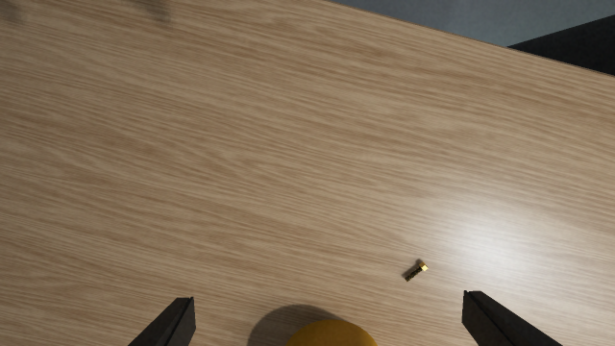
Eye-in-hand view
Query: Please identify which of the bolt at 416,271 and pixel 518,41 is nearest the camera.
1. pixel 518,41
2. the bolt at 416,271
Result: 2
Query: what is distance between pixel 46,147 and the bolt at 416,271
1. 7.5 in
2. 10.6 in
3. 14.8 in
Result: 3
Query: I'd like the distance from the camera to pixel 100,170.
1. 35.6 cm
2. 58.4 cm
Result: 1
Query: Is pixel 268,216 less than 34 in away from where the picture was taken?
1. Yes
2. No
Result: 1
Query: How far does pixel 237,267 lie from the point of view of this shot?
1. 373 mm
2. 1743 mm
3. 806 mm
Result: 1
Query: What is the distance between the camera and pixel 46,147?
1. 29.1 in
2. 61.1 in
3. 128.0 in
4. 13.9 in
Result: 4
